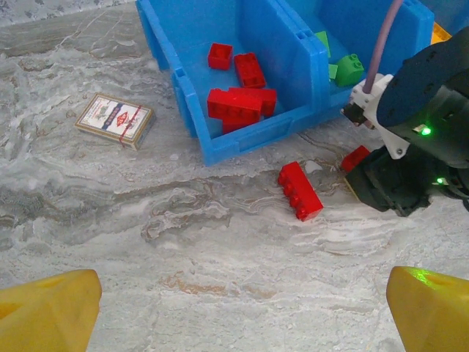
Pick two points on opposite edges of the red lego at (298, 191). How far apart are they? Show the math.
Real span ≈ 3.0 cm
Edges: (288, 197), (310, 185)
Span in pixels = √((310 - 288)² + (197 - 185)²) = 25 px
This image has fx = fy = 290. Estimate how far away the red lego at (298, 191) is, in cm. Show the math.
Distance from the camera = focal length × real span / span in pixels = 290 × 3.0 / 25 = 34.8 cm
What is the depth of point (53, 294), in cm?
7.3
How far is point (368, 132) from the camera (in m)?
0.400
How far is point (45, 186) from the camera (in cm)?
35.3
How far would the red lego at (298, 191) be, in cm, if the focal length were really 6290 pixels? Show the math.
Distance from the camera = focal length × real span / span in pixels = 6290 × 3.0 / 25 = 754.8 cm
